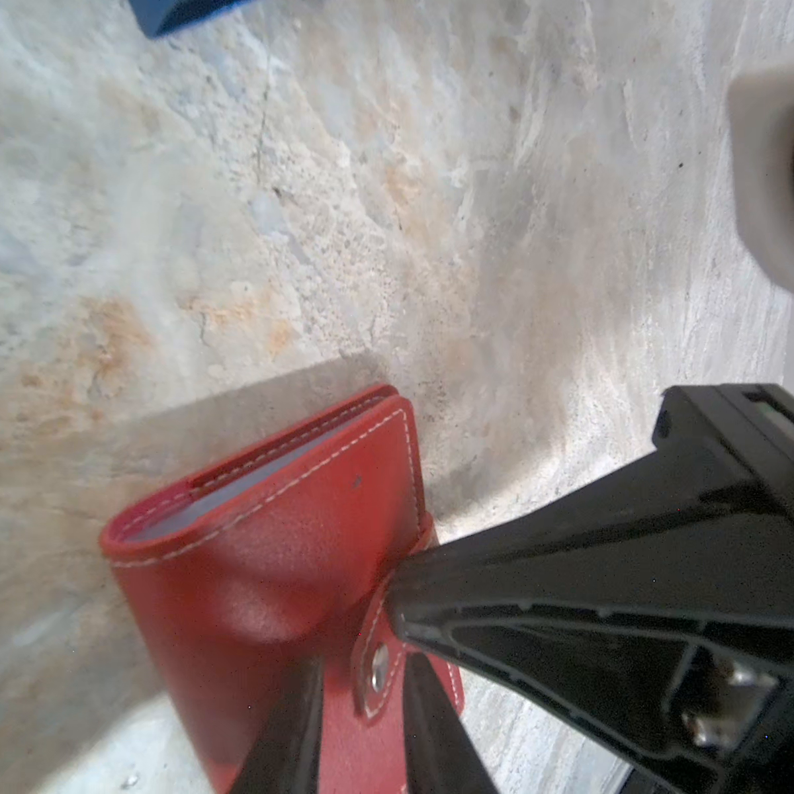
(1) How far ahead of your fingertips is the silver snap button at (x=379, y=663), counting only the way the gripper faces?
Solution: 0.012 metres.
